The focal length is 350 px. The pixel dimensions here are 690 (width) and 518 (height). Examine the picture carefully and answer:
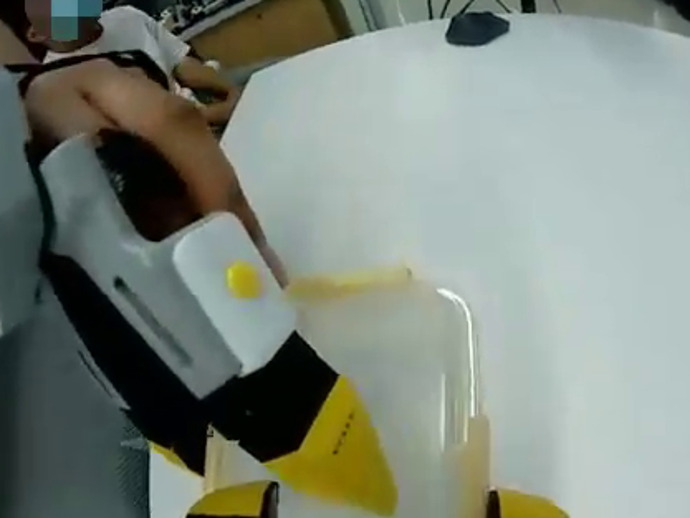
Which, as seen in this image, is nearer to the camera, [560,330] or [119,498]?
[560,330]

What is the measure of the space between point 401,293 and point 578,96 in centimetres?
28.1

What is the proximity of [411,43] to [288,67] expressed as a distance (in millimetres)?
192

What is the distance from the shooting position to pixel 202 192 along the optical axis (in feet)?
0.29

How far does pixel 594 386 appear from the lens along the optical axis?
148 millimetres

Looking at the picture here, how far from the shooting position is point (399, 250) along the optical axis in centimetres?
23.8

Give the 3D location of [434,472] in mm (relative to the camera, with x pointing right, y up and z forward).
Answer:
(47, -113, 156)

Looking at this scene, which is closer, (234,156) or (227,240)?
(227,240)

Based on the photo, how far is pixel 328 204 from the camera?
285 mm

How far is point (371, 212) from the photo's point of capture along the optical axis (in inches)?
10.41

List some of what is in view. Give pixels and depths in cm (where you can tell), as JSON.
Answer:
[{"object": "container", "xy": [419, 469], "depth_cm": 16.0}, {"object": "yellow latch", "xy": [348, 282]}]

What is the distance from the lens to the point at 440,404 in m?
0.17

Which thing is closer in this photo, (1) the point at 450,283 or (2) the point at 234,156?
(1) the point at 450,283

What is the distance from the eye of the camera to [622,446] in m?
0.12

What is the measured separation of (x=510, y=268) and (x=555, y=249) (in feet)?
0.12

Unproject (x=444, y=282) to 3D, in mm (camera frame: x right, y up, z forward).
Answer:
(62, -14, 214)

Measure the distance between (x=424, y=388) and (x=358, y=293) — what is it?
0.251ft

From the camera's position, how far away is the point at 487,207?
0.23m
